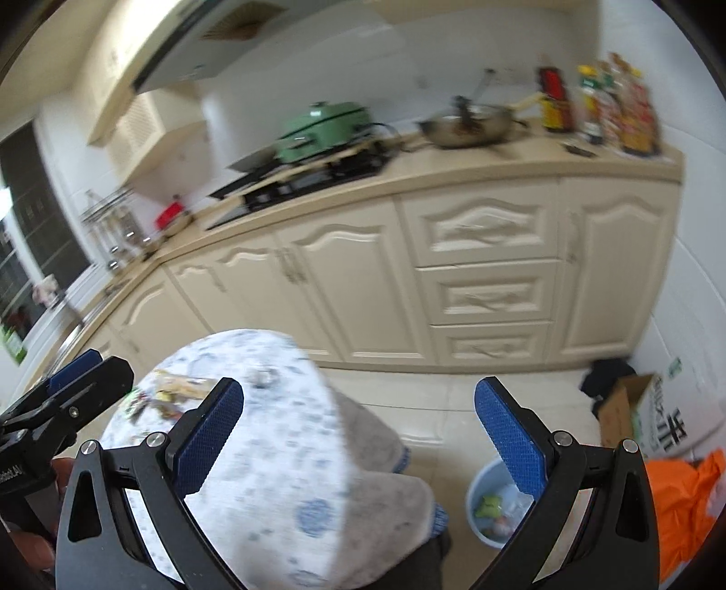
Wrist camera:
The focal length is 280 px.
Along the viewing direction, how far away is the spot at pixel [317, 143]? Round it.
0.69 m
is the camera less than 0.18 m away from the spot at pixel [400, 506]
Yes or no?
no
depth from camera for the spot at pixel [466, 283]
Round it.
0.74 m
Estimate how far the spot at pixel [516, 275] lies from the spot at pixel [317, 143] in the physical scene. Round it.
0.66 m
